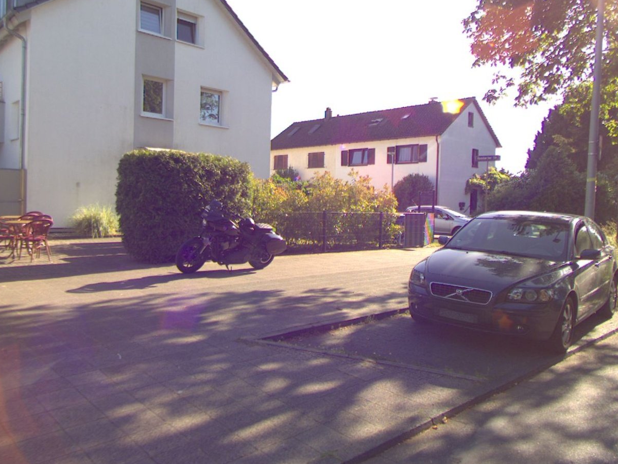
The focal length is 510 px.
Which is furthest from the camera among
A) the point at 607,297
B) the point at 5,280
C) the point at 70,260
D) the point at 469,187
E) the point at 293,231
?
the point at 469,187

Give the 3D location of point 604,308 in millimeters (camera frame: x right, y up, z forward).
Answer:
(4197, -1041, 8012)

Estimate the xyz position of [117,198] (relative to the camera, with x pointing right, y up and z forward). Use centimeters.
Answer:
(-390, 64, 1001)

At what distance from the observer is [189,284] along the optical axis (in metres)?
7.78

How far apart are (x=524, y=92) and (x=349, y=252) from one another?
18.7 ft

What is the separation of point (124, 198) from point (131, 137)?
24.9ft

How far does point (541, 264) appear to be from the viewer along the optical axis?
19.5ft

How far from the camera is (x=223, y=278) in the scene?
8.55 meters

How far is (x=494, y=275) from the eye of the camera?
5.80 meters

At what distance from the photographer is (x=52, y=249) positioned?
11064 mm

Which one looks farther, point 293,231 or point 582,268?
point 293,231

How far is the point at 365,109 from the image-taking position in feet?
146

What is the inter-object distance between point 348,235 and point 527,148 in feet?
227

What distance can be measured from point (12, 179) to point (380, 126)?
3014 centimetres

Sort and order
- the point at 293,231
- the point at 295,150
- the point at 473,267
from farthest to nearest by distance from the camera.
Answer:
the point at 295,150 → the point at 293,231 → the point at 473,267

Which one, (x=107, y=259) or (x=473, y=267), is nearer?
(x=473, y=267)

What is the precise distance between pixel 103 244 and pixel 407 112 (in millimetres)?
31931

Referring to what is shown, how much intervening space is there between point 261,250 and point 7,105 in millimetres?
11684

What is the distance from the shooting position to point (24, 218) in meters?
10.7

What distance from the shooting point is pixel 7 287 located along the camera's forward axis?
682cm

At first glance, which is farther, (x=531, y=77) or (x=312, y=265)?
(x=531, y=77)

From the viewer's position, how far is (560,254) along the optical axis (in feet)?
22.8

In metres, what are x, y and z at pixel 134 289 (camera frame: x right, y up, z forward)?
(-2.56, -0.81, 7.27)
